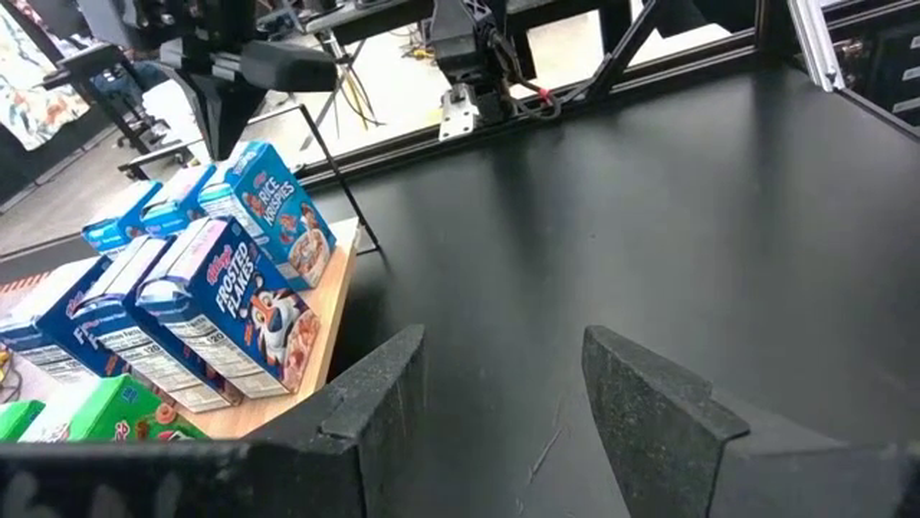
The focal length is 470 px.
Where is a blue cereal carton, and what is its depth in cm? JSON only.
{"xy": [219, 295], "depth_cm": 28.8}
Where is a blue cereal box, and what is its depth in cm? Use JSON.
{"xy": [130, 331], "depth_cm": 29.2}
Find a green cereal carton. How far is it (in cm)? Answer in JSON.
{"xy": [107, 409], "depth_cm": 20.9}
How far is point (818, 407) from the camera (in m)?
0.272
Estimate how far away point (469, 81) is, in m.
0.620
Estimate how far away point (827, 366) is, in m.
0.288
